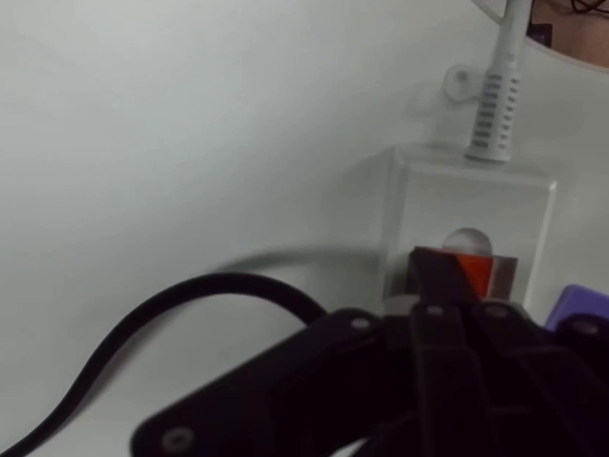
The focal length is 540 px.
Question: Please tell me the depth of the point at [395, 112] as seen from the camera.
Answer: 195 mm.

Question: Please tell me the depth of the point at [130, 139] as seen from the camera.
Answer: 207 mm.

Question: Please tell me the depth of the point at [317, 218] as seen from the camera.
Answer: 211 mm.

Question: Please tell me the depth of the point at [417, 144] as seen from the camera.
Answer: 198 mm.

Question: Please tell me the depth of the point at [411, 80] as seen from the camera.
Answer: 192 mm.

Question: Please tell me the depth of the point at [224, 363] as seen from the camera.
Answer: 234 mm.

